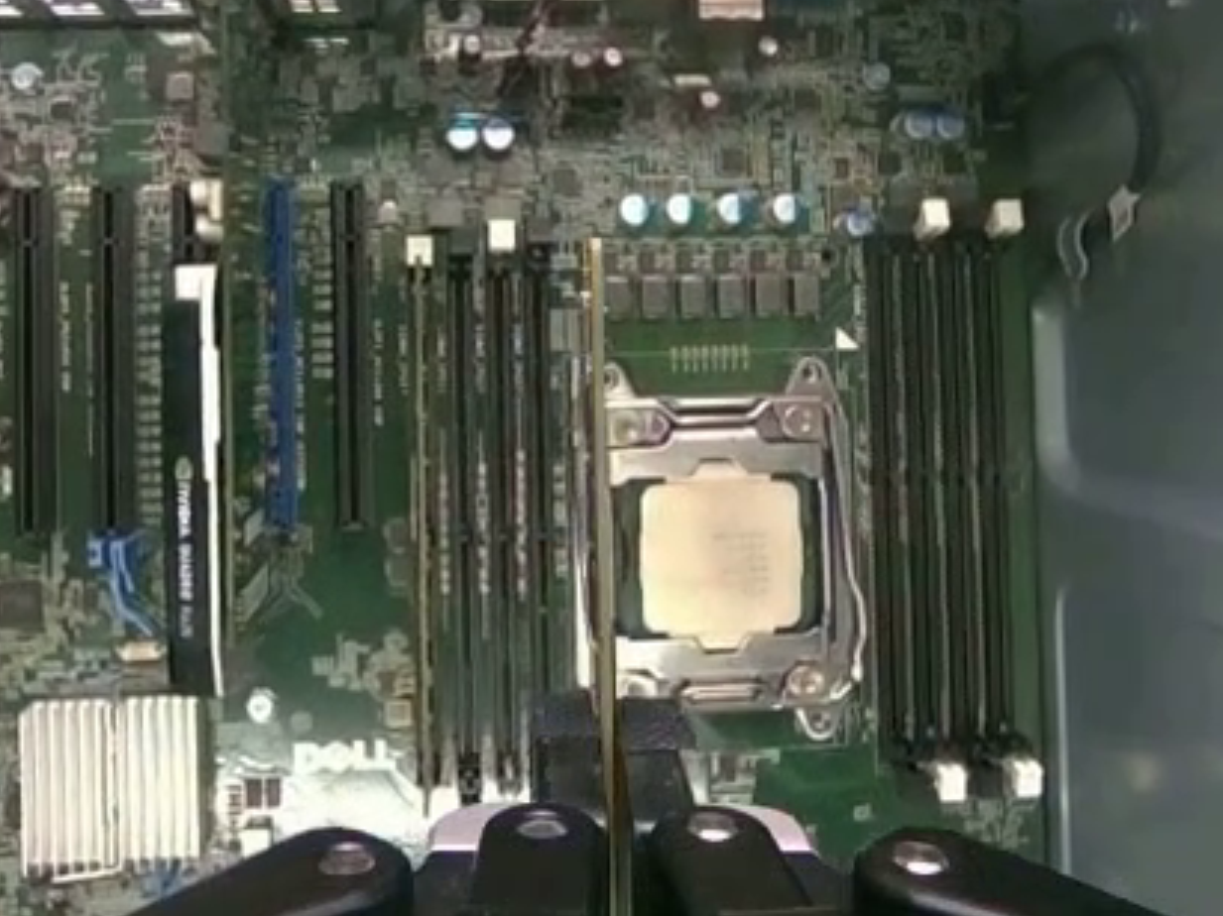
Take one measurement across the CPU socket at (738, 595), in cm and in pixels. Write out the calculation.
Physical span: about 8.2 cm
Edge pixels: (731, 398), (742, 707)
Apparent span = sqrt((742 - 731)^2 + (707 - 398)^2) = 309 px
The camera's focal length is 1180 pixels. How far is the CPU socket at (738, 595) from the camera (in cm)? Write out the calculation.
Depth = focal length * physical span / apparent span = 1180 * 8.2 / 309 = 31.3 cm
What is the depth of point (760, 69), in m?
0.32
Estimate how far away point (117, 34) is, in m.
0.31
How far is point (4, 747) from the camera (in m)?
0.30
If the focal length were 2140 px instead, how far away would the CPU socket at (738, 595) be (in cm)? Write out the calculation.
Depth = focal length * physical span / apparent span = 2140 * 8.2 / 309 = 56.8 cm
